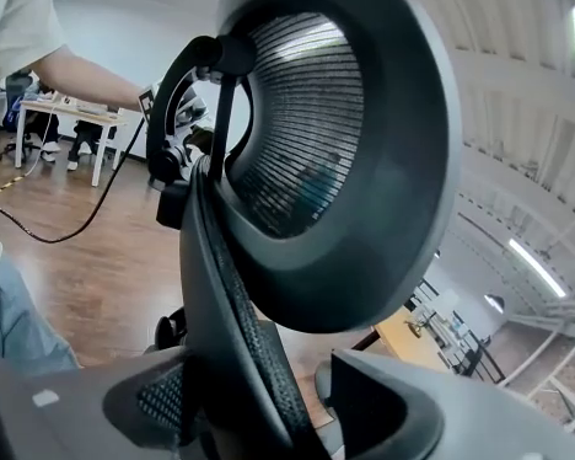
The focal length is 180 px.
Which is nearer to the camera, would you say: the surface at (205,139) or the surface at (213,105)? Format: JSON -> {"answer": "surface at (205,139)"}
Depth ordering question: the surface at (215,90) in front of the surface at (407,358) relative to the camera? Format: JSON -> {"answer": false}
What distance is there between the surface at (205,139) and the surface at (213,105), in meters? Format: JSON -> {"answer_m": 3.27}
